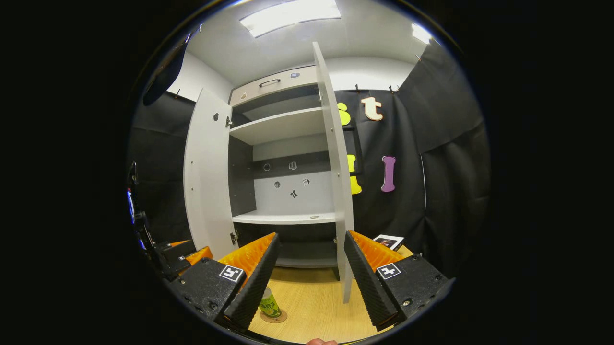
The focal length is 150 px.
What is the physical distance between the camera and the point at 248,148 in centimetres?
74.0

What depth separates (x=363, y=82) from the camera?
86.1 centimetres

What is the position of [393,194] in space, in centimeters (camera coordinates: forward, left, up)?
(85.8, -58.3, -8.3)

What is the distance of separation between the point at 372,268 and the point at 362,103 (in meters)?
1.145

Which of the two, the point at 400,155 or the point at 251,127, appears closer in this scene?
the point at 251,127

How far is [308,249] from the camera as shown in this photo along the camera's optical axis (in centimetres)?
65.5

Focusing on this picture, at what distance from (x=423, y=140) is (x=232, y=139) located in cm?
121.1

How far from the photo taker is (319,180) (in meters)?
0.737

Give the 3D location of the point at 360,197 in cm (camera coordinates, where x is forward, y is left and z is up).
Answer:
(89.2, -33.9, -9.9)

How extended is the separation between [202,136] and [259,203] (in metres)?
0.532

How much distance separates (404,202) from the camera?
843 mm

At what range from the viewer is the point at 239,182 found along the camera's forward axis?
655 millimetres

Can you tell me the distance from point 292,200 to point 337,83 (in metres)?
1.116

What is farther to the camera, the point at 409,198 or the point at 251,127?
the point at 409,198

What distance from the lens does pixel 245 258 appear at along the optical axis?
0.301 ft

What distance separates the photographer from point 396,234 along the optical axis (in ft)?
2.813

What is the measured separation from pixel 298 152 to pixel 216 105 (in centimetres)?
51.3

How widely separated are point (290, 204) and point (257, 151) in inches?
15.62

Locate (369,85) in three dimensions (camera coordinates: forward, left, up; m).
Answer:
(0.853, -0.538, 0.980)

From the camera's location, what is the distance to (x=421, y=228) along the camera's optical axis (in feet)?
2.664

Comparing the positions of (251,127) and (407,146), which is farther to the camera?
(407,146)
